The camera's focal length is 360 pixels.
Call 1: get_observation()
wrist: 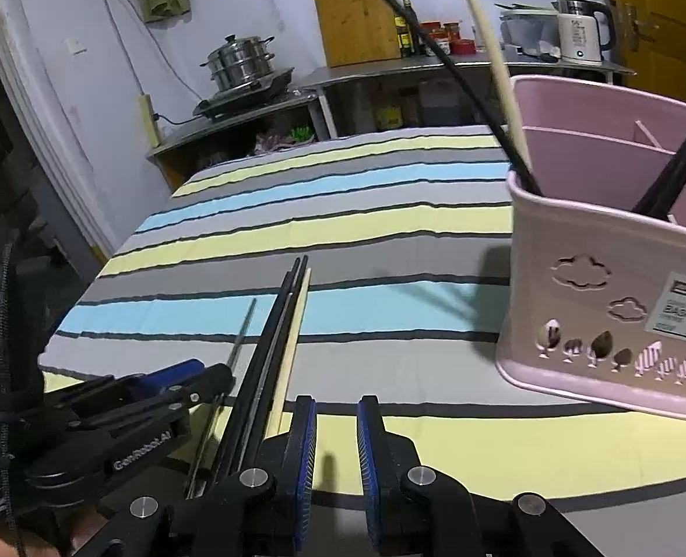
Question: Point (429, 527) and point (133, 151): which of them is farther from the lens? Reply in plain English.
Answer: Point (133, 151), I'd say.

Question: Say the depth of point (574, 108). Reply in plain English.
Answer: Roughly 5.8 inches.

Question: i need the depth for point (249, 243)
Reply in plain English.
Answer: Roughly 14.0 inches from the viewpoint.

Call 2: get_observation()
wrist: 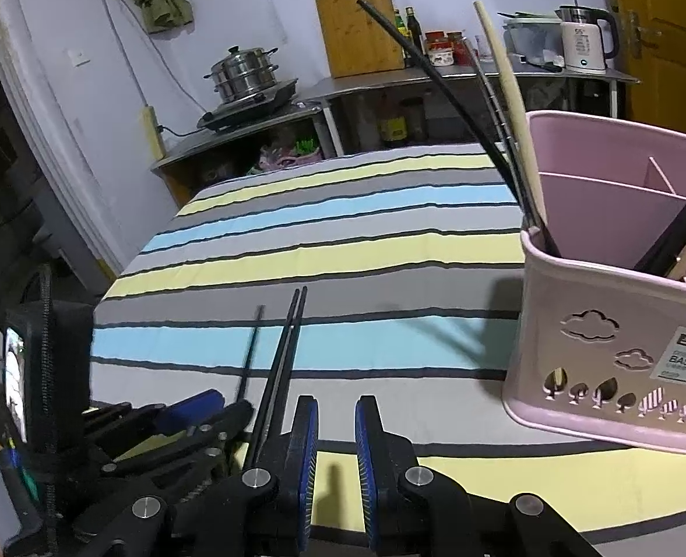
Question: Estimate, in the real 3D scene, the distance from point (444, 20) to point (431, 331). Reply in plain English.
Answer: 58.1 inches

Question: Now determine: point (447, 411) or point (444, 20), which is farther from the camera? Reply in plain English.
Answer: The more distant is point (444, 20).

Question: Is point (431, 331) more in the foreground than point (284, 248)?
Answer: yes

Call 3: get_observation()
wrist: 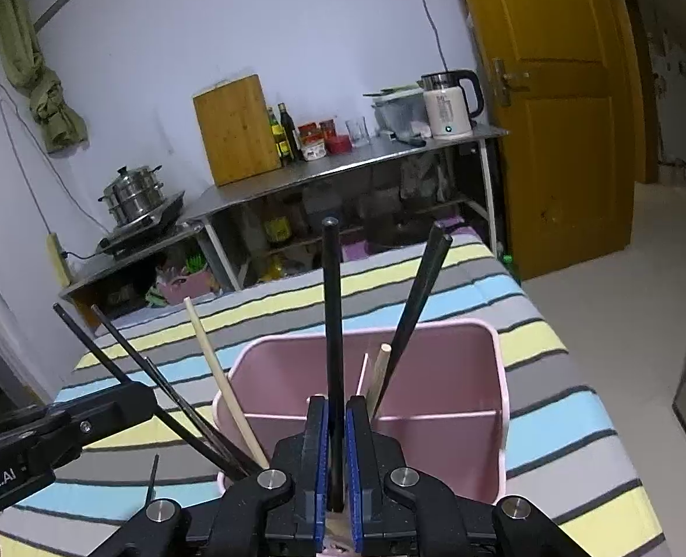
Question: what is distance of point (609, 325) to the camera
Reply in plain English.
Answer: Somewhere near 45.2 inches.

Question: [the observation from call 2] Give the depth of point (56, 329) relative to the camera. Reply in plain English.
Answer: Somewhere near 3.7 inches.

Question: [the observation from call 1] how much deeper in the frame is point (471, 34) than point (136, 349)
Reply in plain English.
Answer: Around 34.3 inches deeper.

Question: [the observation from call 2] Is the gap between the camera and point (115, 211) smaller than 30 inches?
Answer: no

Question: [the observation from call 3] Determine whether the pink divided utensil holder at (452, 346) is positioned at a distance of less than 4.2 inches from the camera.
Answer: no

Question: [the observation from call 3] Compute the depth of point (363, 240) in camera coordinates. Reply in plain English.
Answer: Its depth is about 59.5 inches.

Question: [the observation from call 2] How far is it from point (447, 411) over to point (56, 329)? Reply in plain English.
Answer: That's roughly 7.6 inches.

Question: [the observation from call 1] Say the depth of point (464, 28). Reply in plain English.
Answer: That's 45.2 inches.

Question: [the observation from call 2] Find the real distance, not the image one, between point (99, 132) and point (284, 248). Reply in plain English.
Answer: The distance is about 45.7 inches.

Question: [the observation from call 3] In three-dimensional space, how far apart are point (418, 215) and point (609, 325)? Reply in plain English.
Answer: Roughly 36.3 inches.

